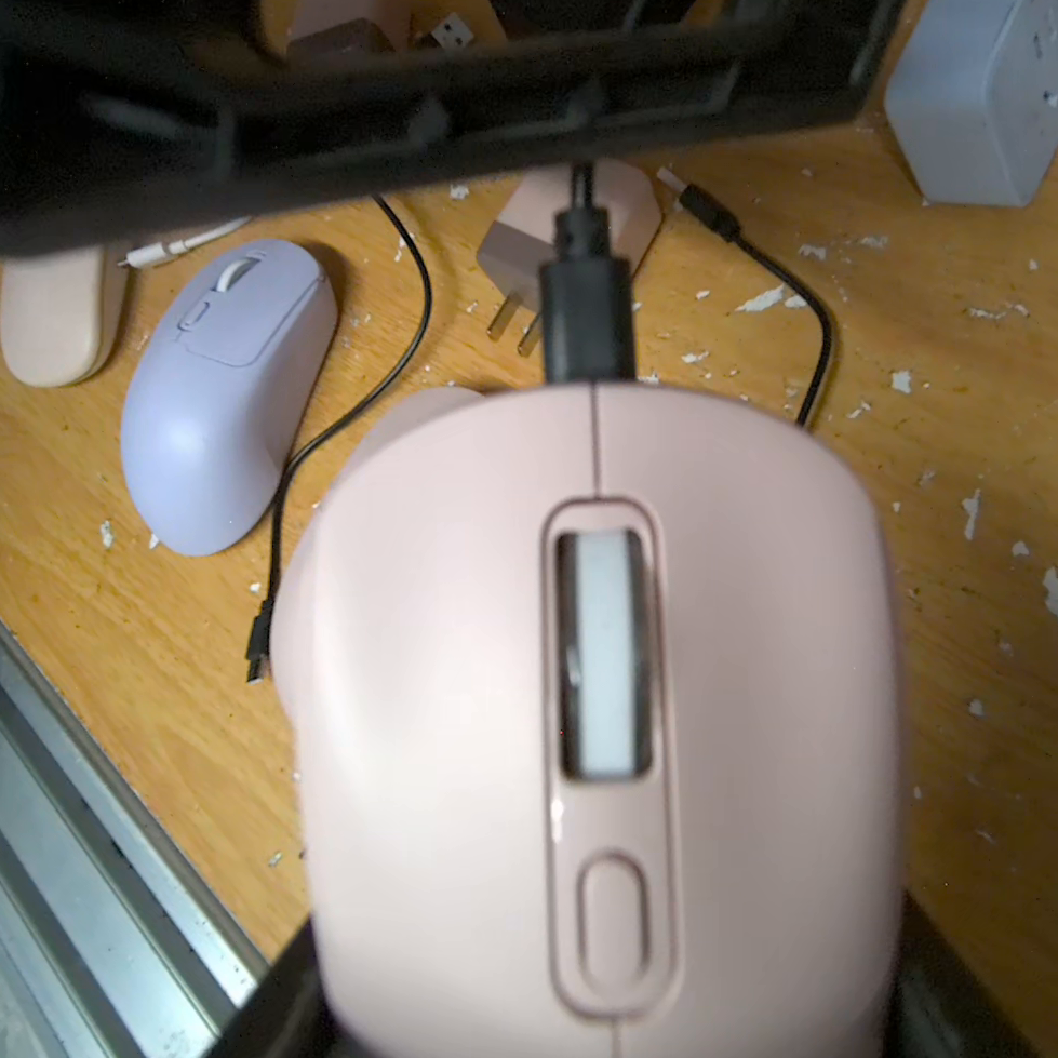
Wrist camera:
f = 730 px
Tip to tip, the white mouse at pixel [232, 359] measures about 11 centimeters.
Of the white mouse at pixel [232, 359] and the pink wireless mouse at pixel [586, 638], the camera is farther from the white mouse.
